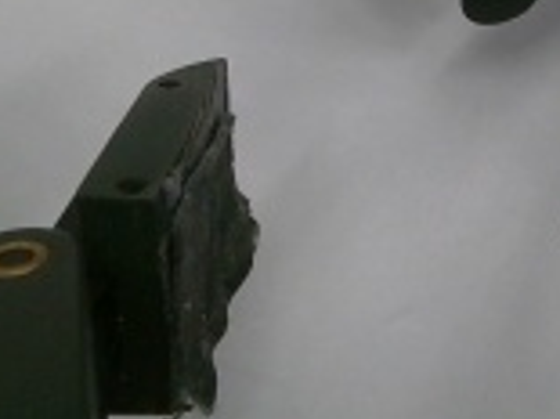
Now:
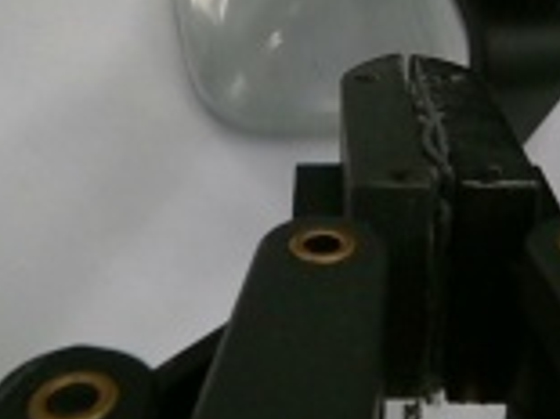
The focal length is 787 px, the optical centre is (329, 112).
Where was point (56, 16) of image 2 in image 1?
out of view
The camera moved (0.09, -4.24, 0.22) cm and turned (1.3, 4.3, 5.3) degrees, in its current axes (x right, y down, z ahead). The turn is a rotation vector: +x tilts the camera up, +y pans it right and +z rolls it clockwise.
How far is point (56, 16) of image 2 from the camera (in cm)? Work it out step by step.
In image 1: out of view, so can't triangulate
Depth: about 17.7 cm
